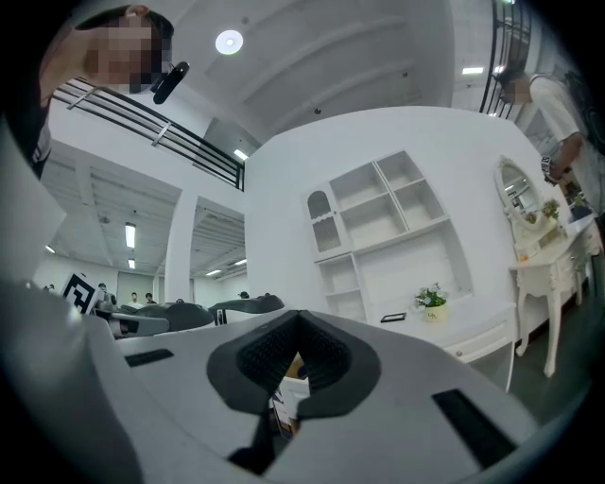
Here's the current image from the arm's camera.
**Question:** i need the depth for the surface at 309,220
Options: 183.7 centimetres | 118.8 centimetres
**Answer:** 118.8 centimetres

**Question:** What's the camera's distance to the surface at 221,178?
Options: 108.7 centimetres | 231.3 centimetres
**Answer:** 231.3 centimetres

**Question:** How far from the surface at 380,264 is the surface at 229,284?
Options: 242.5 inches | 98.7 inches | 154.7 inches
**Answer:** 242.5 inches

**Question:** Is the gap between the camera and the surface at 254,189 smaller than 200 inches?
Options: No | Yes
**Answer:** Yes

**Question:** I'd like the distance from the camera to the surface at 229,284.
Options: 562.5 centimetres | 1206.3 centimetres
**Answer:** 562.5 centimetres

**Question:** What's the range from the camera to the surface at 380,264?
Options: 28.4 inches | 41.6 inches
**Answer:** 41.6 inches

